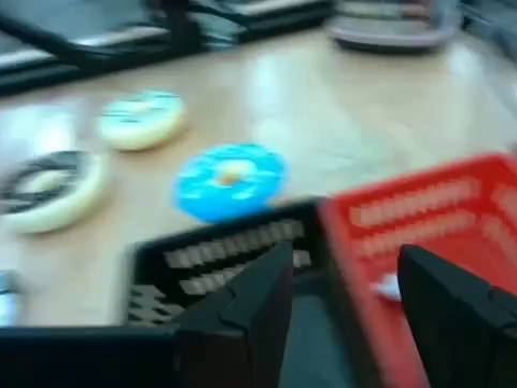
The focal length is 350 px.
- In which lateral direction, left or right, does the red basket at pixel (471, 209) sit relative to the gripper?
- It's right for the red basket at pixel (471, 209).
- What lateral and vertical jog brings the TCP onto the line toward the black basket at pixel (187, 262)? Use inches.
- Needs 3.2 inches left and 2.0 inches down to point at the black basket at pixel (187, 262).
- Tool tip moves 10 inches along its heading. Still short of the red basket at pixel (471, 209) afterwards?
- Nope
- How far does the TCP still need to travel forward to reach the level of the black basket at pixel (187, 262)? Use inches.
- 3.1 inches from the fingertips.
